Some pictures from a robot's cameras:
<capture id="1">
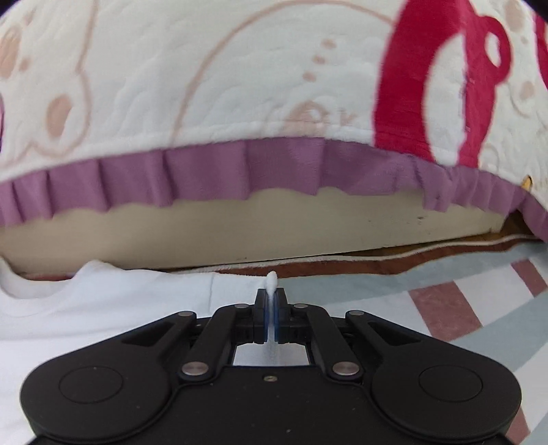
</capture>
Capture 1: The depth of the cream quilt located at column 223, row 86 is 14.4cm.
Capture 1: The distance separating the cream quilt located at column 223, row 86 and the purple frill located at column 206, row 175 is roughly 6.5cm.
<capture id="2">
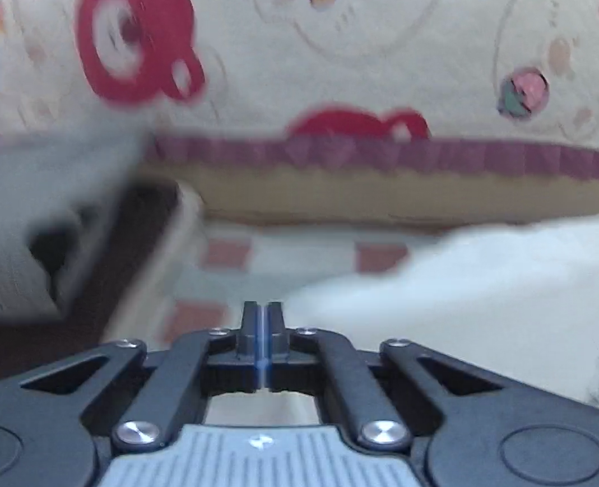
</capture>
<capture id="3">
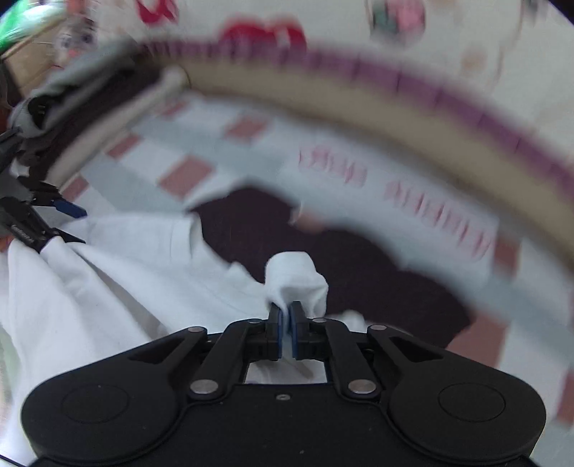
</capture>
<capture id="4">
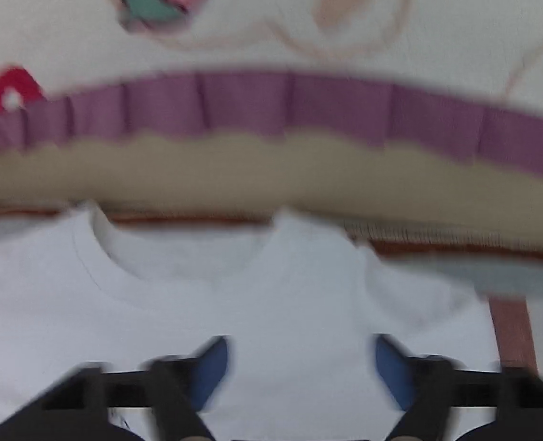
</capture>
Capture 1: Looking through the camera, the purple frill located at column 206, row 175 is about 17.9cm away.
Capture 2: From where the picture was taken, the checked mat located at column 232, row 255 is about 58.2cm away.
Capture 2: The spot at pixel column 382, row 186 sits 56.9cm from the camera.
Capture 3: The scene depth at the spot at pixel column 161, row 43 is 42.7cm.
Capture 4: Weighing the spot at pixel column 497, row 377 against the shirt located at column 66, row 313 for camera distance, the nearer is the spot at pixel column 497, row 377.
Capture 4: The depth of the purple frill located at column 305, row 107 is 21.6cm.
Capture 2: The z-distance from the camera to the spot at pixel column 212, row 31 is 48.3cm.
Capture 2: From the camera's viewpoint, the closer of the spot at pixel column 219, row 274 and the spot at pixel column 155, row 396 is the spot at pixel column 155, row 396.
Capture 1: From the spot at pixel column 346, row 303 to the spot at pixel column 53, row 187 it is 27.8cm.
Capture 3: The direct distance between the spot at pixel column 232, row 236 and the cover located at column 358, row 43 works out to 29.6cm.
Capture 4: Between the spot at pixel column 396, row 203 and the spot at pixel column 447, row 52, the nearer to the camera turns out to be the spot at pixel column 447, row 52.
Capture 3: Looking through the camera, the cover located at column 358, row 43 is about 26.3cm away.
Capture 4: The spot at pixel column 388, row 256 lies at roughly 25.1cm from the camera.
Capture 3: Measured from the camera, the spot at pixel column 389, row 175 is 31.7cm away.
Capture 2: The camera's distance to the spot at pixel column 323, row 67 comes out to 49.1cm.
